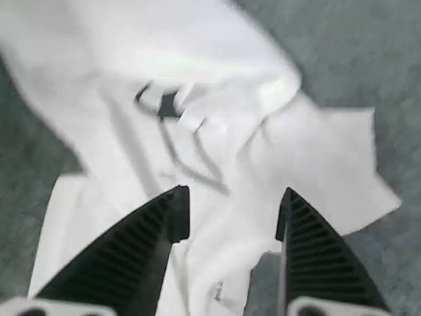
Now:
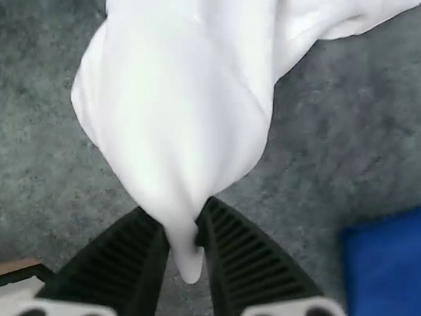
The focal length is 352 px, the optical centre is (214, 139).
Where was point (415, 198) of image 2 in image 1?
out of view
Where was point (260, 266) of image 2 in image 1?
on the gripper
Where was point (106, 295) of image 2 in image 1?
on the gripper
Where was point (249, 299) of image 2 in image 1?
on the gripper
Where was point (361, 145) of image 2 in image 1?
out of view
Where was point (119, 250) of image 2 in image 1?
on the gripper
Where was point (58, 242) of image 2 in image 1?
out of view
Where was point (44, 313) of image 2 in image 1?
on the gripper
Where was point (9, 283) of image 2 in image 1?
out of view
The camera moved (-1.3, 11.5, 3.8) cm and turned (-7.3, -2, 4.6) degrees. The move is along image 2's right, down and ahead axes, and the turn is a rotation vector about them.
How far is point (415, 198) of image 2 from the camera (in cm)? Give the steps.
Match in image 1: out of view, so can't triangulate
Depth ≈ 27.2 cm
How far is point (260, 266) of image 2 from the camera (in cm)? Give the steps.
Match in image 1: it moves with the camera, so can't triangulate
Depth ≈ 9.2 cm
